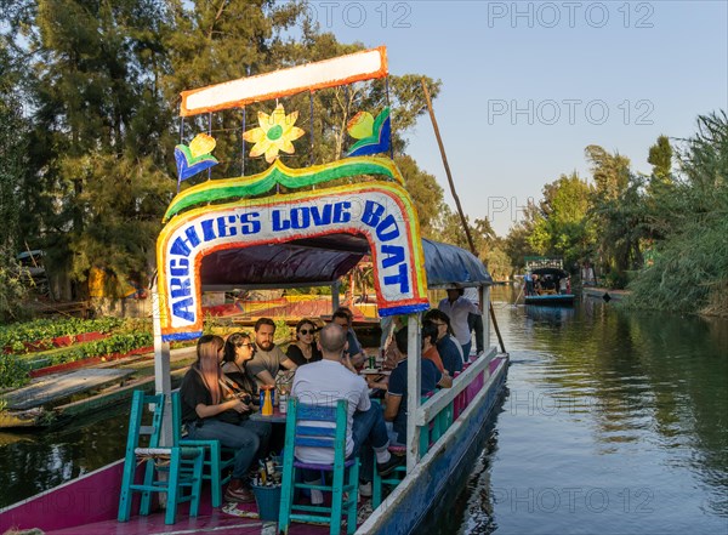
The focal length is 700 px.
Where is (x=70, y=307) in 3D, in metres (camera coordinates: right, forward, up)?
(-12.88, 30.86, -1.76)

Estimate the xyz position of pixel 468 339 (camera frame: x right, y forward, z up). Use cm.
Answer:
(196, 1314, -134)

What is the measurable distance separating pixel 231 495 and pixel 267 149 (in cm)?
344

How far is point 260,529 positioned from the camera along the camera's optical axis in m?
6.16

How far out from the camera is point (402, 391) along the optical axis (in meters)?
7.05

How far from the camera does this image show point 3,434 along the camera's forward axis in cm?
1187

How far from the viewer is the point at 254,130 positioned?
7.15 m

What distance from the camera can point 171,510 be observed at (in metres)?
6.33

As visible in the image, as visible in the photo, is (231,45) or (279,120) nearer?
(279,120)

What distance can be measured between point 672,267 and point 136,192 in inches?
1008

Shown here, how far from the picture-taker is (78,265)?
99.0 ft

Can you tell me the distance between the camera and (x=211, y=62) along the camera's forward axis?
32.5 metres

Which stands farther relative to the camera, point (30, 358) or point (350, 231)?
point (30, 358)

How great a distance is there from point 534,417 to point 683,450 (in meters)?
3.08

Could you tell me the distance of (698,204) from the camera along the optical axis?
36.6 meters

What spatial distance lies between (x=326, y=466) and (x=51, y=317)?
26.2 meters

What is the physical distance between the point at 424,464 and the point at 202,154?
3919mm

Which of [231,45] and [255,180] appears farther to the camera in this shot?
[231,45]

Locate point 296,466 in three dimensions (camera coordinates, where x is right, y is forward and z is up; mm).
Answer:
(-559, 5828, -1652)

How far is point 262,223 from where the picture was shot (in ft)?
22.8

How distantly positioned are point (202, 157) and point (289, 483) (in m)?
3.52

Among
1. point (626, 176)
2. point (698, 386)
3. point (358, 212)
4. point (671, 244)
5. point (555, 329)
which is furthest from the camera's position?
point (626, 176)

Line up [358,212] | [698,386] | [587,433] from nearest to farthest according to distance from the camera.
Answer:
[358,212], [587,433], [698,386]
